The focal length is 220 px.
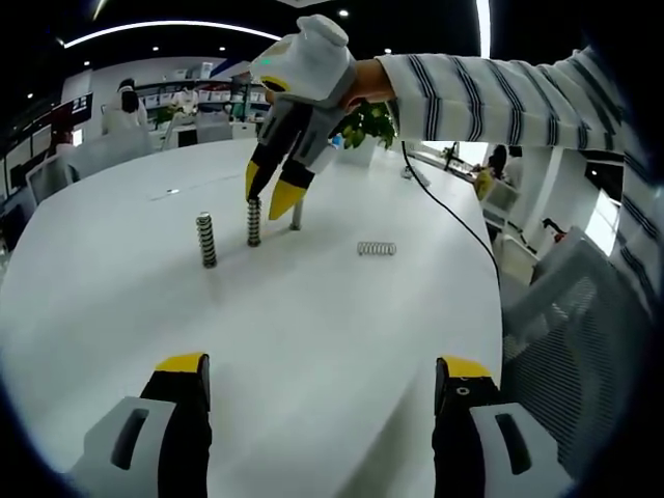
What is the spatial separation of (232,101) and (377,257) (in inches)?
205.36

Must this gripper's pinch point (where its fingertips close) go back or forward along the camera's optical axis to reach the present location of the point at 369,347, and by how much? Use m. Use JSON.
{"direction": "forward", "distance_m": 0.052}

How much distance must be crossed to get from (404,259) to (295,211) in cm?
15.9

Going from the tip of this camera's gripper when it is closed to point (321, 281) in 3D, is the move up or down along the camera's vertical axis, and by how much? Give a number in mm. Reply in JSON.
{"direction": "up", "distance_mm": 35}

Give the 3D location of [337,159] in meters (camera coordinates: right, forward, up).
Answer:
(0.041, 0.794, 0.386)

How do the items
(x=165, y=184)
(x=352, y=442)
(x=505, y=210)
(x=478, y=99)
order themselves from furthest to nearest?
(x=505, y=210) → (x=165, y=184) → (x=478, y=99) → (x=352, y=442)

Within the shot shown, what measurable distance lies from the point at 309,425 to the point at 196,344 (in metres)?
0.100

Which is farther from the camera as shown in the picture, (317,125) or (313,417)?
(317,125)

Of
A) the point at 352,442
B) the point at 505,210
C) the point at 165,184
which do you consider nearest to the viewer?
the point at 352,442

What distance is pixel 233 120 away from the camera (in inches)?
135.56

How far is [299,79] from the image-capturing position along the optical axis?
0.401 feet

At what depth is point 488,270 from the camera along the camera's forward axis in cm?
31.5

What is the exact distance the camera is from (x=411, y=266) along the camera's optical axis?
27.6 cm

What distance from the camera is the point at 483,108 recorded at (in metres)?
0.137

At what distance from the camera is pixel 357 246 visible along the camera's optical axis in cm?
27.9

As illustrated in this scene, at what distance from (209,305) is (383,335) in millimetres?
154

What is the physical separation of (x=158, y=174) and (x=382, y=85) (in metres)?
0.569

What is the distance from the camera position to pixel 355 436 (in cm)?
10.6

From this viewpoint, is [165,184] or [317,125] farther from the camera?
[165,184]

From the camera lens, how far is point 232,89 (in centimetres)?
291.5

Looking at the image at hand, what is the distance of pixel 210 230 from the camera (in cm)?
18.5

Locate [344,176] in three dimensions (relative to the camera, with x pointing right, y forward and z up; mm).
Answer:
(50, 584, 228)

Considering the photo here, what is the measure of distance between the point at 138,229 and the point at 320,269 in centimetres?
27.2

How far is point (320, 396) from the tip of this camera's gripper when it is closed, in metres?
0.037

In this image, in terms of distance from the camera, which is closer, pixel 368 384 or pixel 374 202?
pixel 368 384

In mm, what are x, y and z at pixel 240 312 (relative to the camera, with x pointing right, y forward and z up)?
(-73, 171, -46)

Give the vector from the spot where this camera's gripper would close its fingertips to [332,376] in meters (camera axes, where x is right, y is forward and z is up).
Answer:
(0.000, 0.026, -0.026)
